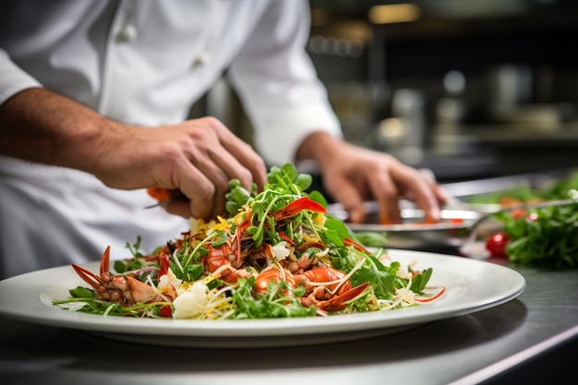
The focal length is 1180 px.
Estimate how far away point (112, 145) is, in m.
0.820
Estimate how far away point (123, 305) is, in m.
0.670
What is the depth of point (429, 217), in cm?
104.7
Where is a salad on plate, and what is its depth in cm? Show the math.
Location: (255, 266)
Endpoints: (53, 302), (429, 269)
Span in pixels = √((429 − 53)² + (302 − 269)²) = 377 px
Physical span ≈ 22.5 cm
Distance = focal length × physical span ÷ span in pixels = 1180 × 22.5 ÷ 377 = 70.4 cm
